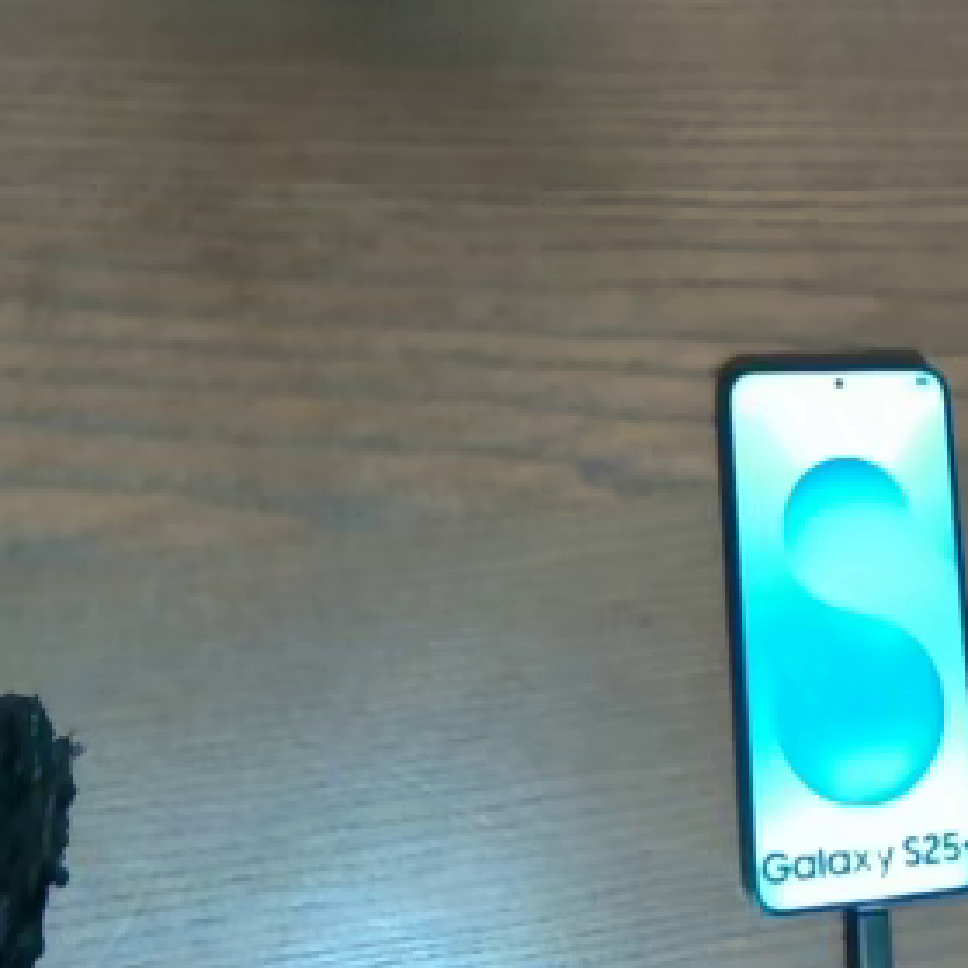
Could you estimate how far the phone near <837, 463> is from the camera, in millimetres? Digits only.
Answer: 340
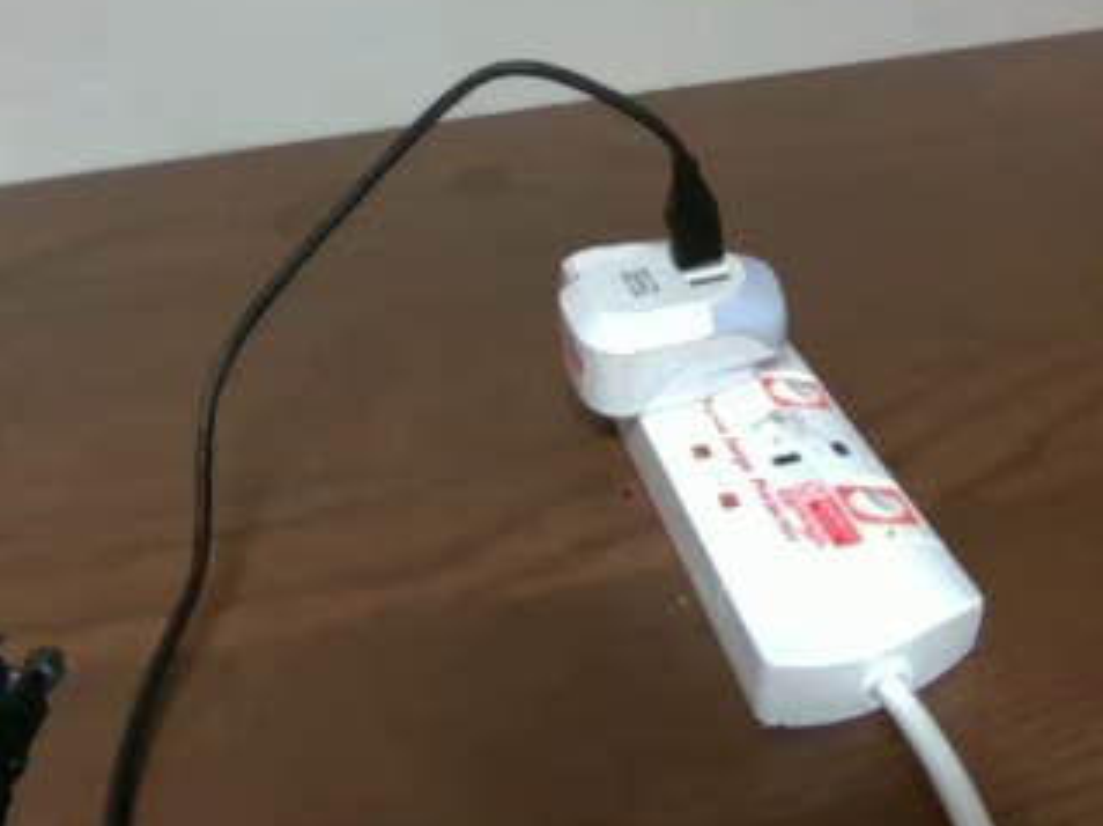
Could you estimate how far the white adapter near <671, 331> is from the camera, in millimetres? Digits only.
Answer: 341
